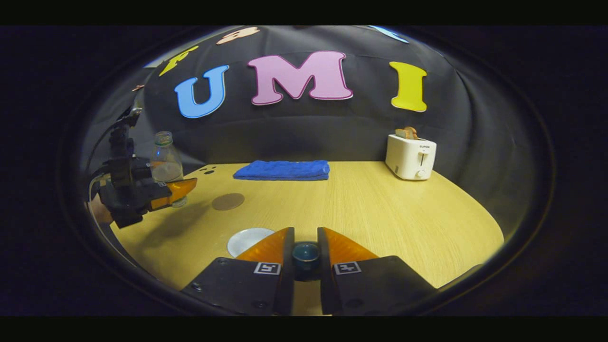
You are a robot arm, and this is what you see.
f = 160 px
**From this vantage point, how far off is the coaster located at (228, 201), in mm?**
The z-distance from the camera to the coaster located at (228, 201) is 407 mm.

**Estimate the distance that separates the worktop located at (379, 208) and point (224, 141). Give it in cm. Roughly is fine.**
The distance from the worktop located at (379, 208) to point (224, 141) is 70 cm.

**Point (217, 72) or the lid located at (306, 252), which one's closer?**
Comparing how far the lid located at (306, 252) and point (217, 72) are from the camera, the nearer is the lid located at (306, 252).

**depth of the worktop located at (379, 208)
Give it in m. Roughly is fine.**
The worktop located at (379, 208) appears at a camera distance of 0.34 m.

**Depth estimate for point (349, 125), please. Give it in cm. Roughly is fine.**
The camera sees point (349, 125) at a depth of 58 cm.

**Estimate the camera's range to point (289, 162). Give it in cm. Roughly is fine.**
Point (289, 162) sits 66 cm from the camera.

